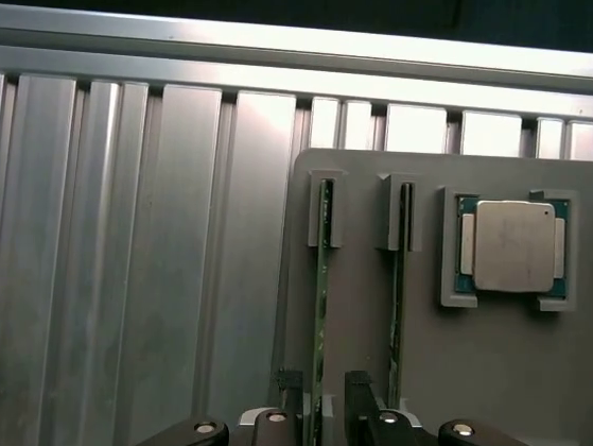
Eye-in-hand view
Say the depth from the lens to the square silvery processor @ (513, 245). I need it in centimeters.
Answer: Maybe 19.4 cm.
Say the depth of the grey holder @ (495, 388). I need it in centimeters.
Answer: Maybe 20.5 cm.
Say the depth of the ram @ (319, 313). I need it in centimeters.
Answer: Maybe 19.2 cm.
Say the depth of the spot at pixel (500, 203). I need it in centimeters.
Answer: Maybe 19.5 cm.
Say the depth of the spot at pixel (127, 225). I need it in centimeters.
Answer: Maybe 22.3 cm.
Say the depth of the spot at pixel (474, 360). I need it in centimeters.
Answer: Maybe 20.6 cm.
